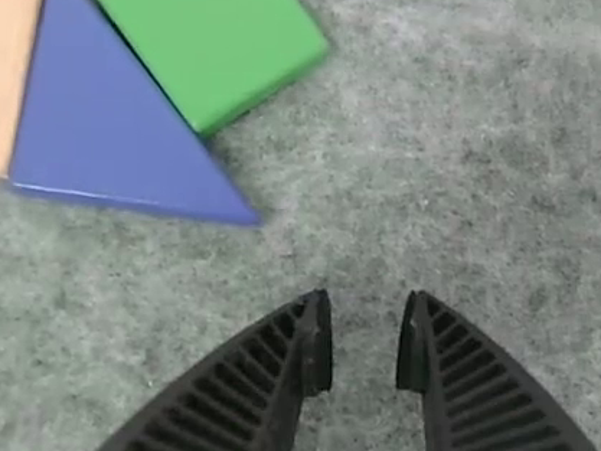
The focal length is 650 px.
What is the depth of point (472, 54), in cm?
16.1
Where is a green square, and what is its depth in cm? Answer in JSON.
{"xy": [212, 18], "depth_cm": 13.8}
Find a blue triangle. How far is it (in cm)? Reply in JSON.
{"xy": [103, 137], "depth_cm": 12.8}
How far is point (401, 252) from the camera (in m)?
0.15
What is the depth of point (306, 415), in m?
0.14
